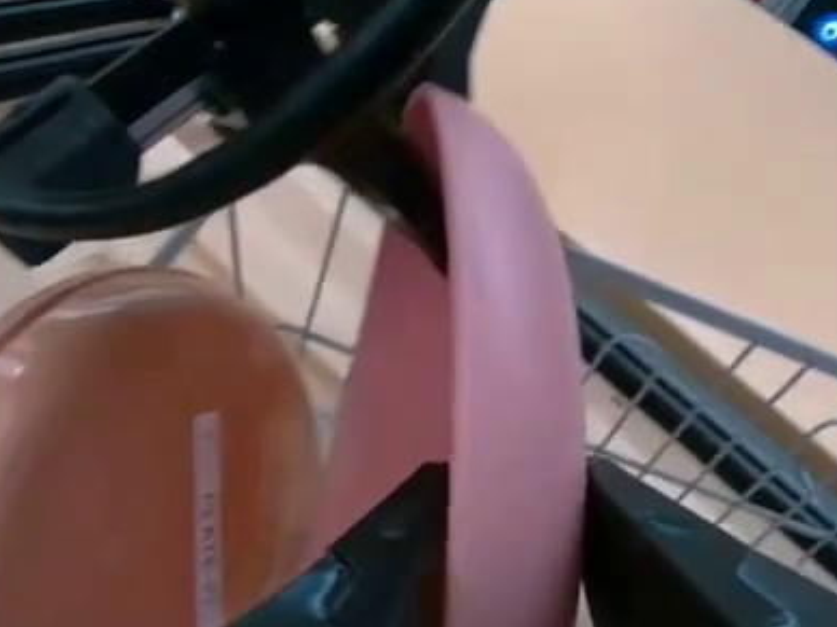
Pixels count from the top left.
(1) Find the left/right offset of the tan-brown plate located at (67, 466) relative to the tips of the gripper. Report lengths in millimetres. Number only. Count right as positive.
Solution: -97
(2) Give the along-axis distance from the fingertip plane to the tan-brown plate. Report lengths in millimetres. Number only.
Solution: 42
